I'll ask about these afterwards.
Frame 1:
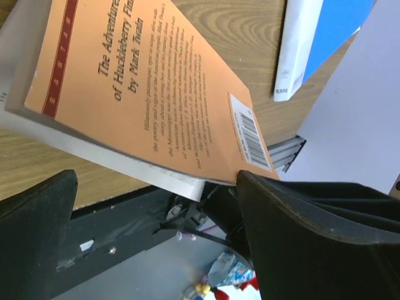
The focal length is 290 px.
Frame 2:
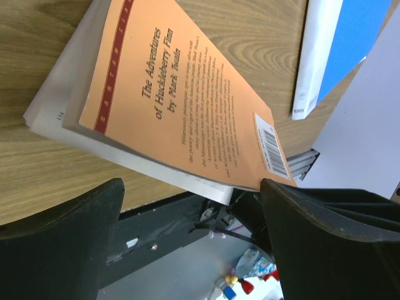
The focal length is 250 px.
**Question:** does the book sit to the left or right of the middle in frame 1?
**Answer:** left

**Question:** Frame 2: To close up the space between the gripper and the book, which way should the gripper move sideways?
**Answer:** left

